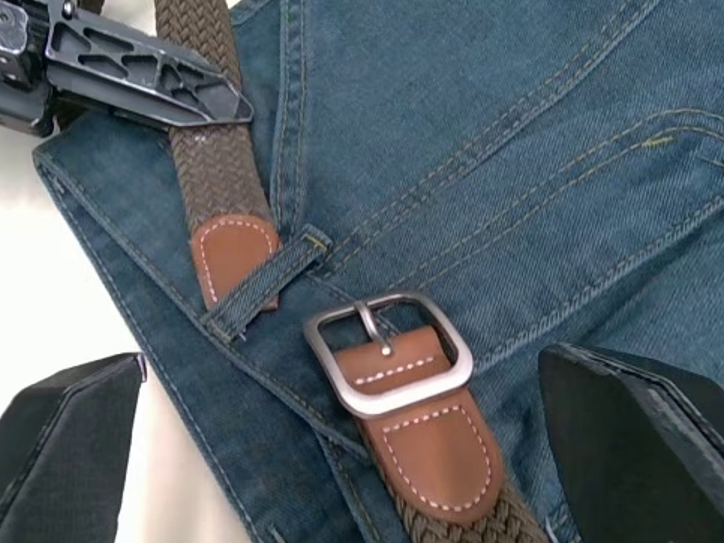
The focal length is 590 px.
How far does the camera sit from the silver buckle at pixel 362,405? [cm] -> 15.5 cm
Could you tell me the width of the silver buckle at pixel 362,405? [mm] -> 40 mm
